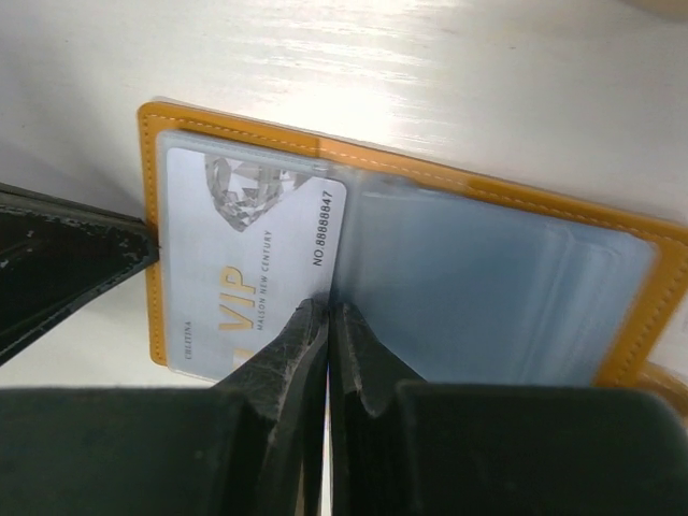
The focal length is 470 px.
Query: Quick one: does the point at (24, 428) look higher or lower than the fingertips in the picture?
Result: lower
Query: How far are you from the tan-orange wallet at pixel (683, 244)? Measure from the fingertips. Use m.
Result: 0.099 metres
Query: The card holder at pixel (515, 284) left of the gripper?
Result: no
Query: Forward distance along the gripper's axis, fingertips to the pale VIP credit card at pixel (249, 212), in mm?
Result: 20 millimetres
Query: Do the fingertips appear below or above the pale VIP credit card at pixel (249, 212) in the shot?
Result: below
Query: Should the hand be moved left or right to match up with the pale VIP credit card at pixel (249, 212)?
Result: left
